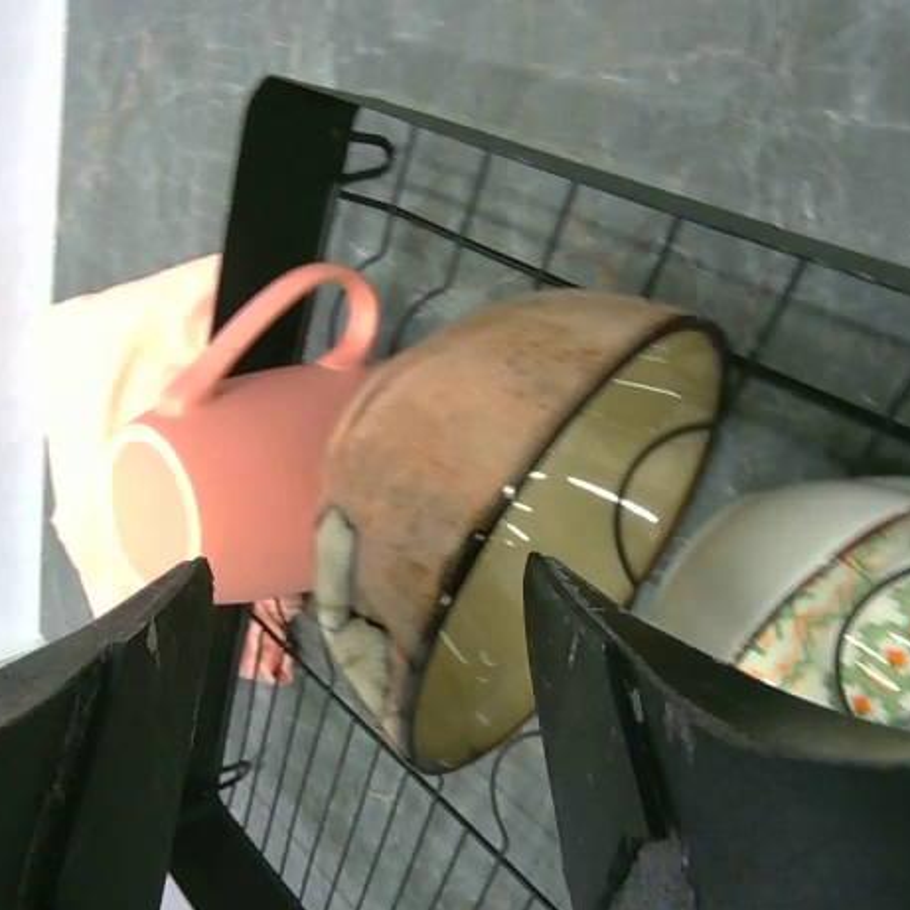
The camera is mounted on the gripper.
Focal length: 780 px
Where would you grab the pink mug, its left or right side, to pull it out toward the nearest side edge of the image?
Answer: left
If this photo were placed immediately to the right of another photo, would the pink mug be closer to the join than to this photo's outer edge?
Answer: yes
